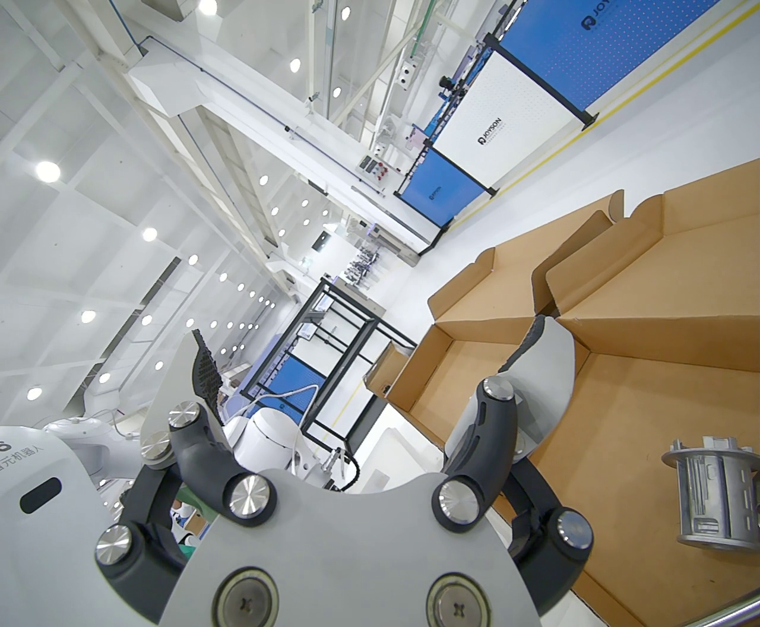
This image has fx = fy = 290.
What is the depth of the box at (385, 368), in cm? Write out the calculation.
Actual span ≈ 29.2 cm
Edge pixels: (371, 390), (400, 346)
Span in the image = sqrt((400 - 371)^2 + (390 - 346)^2) = 53 px
Depth = focal length * actual span / span in the image = 290 * 29.2 / 53 = 159.8 cm
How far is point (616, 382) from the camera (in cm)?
28.7
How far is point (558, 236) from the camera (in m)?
0.50
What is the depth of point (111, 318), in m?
3.56
